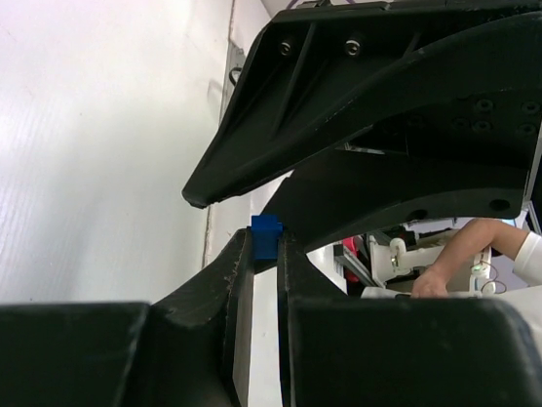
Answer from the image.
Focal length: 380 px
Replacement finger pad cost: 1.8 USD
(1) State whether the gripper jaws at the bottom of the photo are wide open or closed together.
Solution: They are nearly closed together, with only a narrow gap between them.
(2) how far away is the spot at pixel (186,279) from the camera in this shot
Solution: 42.5 cm
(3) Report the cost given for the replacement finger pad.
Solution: 1.8 USD
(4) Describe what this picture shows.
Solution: A black gripper holds a small blue block at its fingertips beside a pale surface, with other black robot parts and a person's arm in the background.
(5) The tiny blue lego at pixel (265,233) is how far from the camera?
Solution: 14.3 cm
